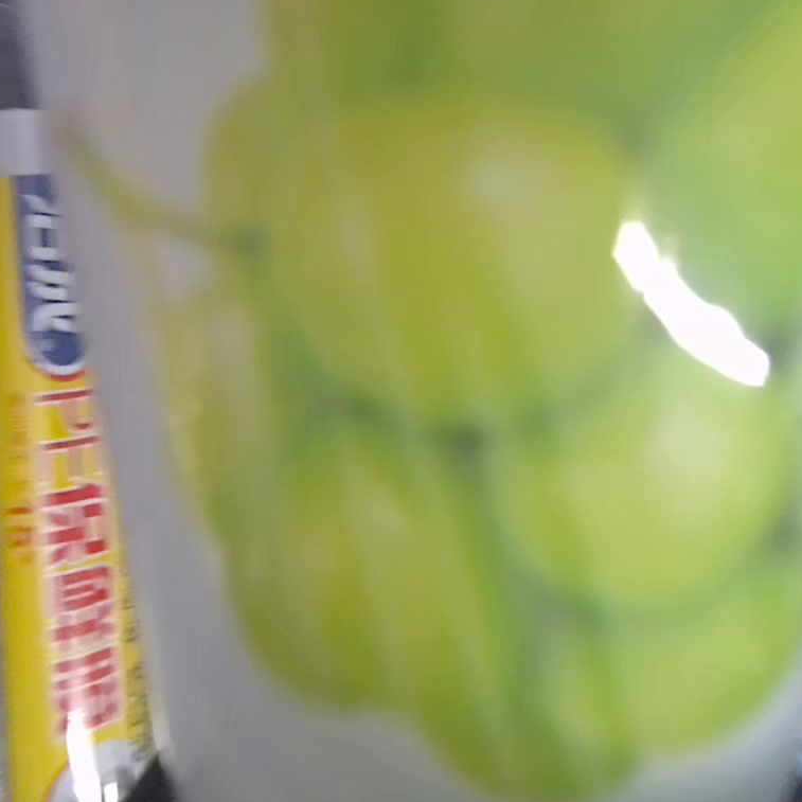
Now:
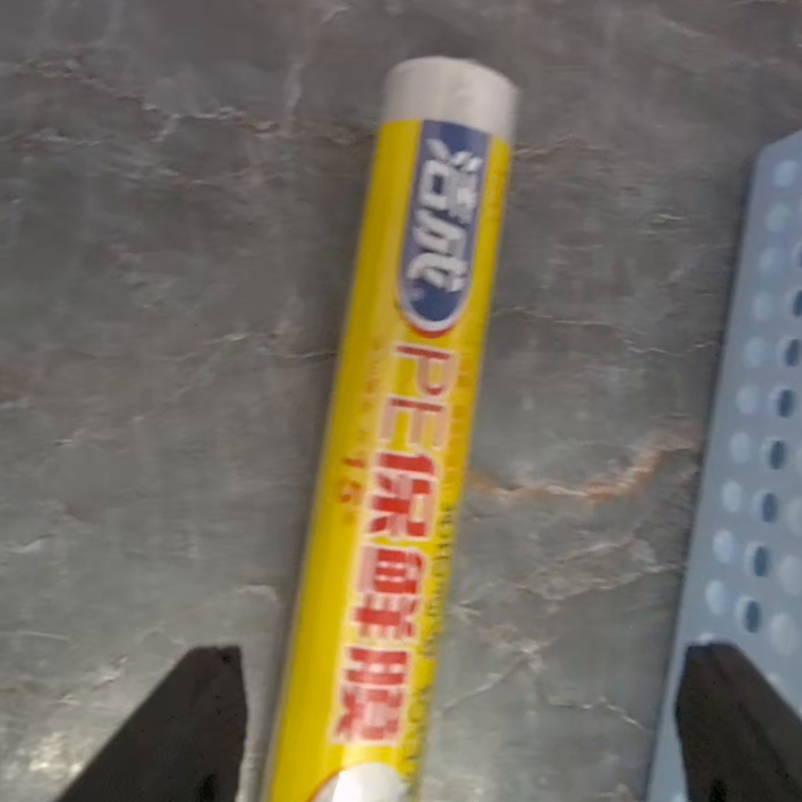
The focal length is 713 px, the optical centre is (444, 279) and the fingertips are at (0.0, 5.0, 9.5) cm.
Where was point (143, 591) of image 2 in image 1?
out of view
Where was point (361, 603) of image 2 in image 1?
[56, 625]
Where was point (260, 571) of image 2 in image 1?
out of view
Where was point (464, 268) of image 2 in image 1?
[90, 308]
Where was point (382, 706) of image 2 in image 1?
[99, 696]
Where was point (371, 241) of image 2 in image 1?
out of view
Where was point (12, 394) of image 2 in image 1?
out of view
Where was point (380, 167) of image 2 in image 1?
out of view
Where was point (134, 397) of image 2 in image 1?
out of view
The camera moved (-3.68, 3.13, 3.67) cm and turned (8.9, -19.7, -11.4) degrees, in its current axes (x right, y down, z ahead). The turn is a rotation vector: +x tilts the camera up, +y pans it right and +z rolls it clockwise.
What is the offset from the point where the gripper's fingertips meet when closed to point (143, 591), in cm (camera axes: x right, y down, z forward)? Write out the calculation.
Match in image 1: out of view, so can't triangulate
Depth: about 19.8 cm
Right of the camera: about -8.4 cm
Down from the camera: about 8.1 cm
From the fingertips = (right, down, depth) - fingertips = (-8.4, 8.1, 19.8) - (0.0, 5.0, 9.5) = (-8.4, 3.1, 10.3) cm
Between the fingers? no
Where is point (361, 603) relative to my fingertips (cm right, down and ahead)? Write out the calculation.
Match in image 1: (56, 625)
Lens distortion: small
Without the rotation = (56, 625) rotated by (-8.9, 19.7, 11.4) degrees = (249, 657)
Disparity in x = 249 - 361 = -112 px
Pixels from centre = 249 - 444 = -195 px
Depth = (focal length * move right - pixels from centre * move ahead) / disparity = (713 * (-3.68) - (-195) * 3.67) / (-112) = (-2623.84 - (-715.65)) / (-112) = -1908.19 / (-112) = 17.0 cm
Right of the camera: about -2.0 cm
Down from the camera: about 7.2 cm
From the fingertips = (right, down, depth) - fingertips = (-2.0, 7.2, 17.0) - (0.0, 5.0, 9.5) = (-2.0, 2.2, 7.5) cm
Between the fingers? no
